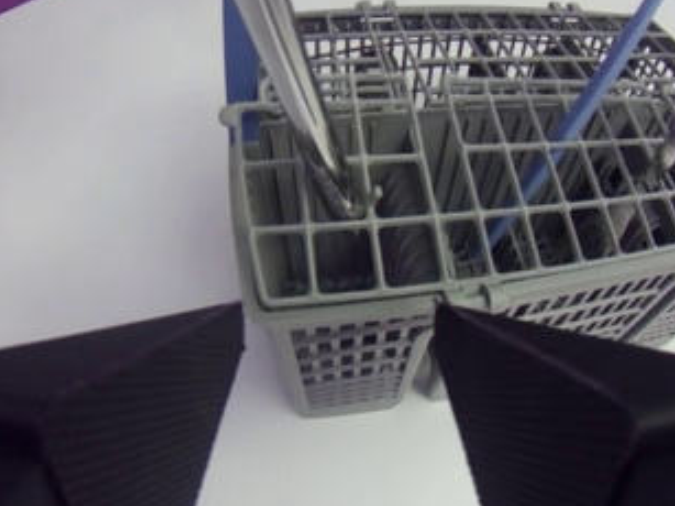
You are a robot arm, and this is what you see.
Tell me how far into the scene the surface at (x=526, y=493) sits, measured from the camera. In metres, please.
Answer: Around 0.072 m.
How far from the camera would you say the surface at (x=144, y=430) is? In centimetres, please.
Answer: Around 7.2 cm.
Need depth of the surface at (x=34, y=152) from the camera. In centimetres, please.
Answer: Around 32.7 cm.
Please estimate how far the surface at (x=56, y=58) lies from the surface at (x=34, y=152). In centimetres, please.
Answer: Around 13.2 cm.
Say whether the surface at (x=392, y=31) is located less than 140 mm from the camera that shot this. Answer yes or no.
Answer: No.
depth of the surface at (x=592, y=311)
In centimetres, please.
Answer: Around 18.2 cm.
